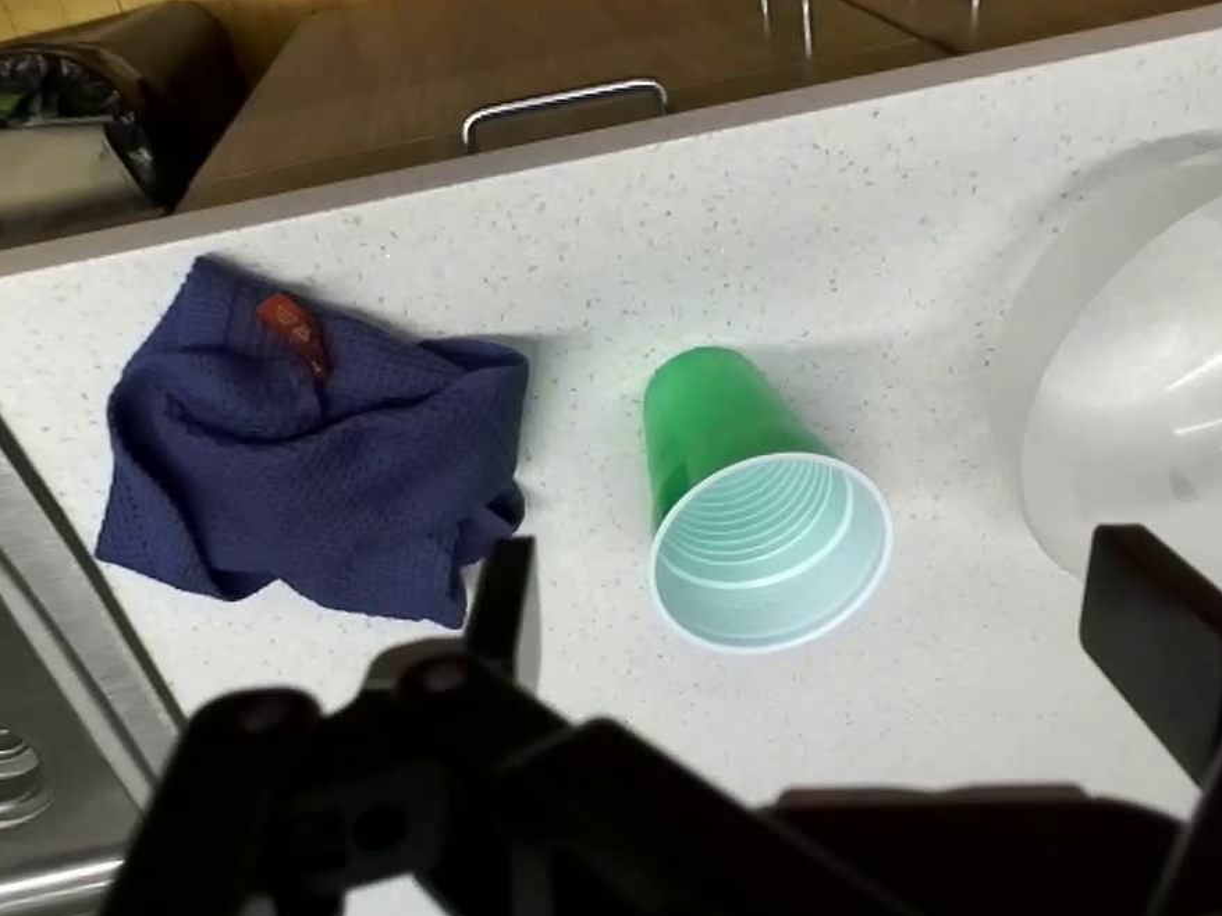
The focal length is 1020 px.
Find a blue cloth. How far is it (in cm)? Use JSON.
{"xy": [330, 489], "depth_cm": 40.3}
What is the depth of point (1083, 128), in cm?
42.5
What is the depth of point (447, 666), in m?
0.116
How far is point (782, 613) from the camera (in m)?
0.405
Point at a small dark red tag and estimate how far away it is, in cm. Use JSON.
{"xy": [281, 311], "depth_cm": 38.9}
